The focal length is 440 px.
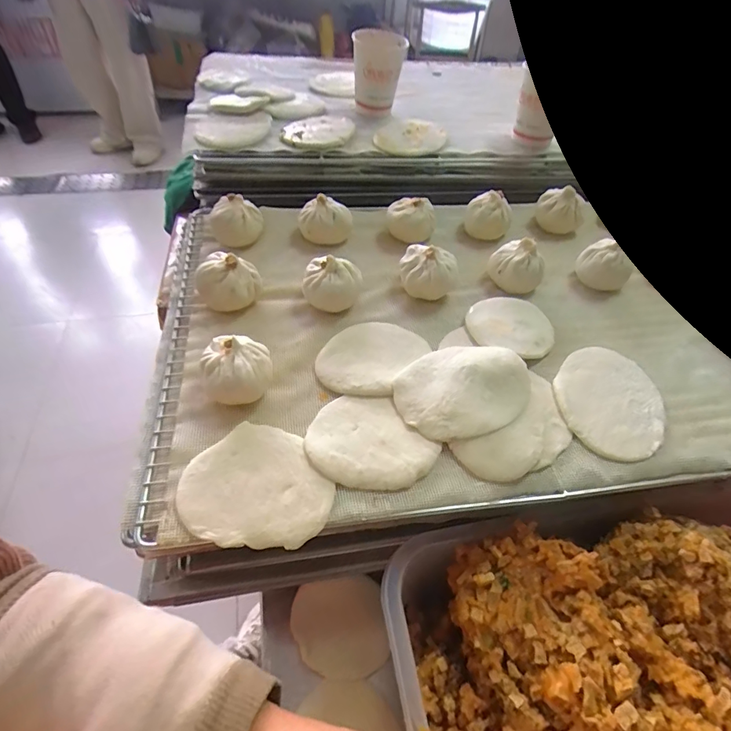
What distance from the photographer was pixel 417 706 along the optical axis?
0.268 m

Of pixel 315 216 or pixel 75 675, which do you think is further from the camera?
pixel 315 216

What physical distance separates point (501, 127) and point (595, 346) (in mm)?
407

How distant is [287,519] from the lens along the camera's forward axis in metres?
0.294

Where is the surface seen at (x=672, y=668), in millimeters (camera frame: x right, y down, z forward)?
(191, 188, 276)

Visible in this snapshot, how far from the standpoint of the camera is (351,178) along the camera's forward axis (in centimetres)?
59.1

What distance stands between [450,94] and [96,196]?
2237 millimetres

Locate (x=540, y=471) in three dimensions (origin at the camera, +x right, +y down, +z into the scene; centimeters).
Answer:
(13.2, 8.1, 33.6)

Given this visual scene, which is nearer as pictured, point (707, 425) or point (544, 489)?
point (544, 489)

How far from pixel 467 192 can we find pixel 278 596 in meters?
0.557

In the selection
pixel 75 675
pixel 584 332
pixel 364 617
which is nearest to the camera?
pixel 75 675

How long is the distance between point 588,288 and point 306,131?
0.398 meters

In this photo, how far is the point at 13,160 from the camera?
2116 millimetres

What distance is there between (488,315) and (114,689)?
1.240ft

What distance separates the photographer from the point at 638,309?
0.472 meters

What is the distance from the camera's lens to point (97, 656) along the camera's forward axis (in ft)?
0.667

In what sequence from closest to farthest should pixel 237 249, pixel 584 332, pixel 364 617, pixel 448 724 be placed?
1. pixel 448 724
2. pixel 364 617
3. pixel 584 332
4. pixel 237 249

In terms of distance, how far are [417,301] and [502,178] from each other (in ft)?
0.894

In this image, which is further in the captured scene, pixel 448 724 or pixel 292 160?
pixel 292 160

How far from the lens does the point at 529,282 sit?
46.5 centimetres

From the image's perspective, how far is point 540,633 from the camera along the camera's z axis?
0.970 ft

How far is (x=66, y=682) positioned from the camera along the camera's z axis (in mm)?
194

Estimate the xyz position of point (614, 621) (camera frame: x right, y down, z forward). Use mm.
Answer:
(163, 167, 289)
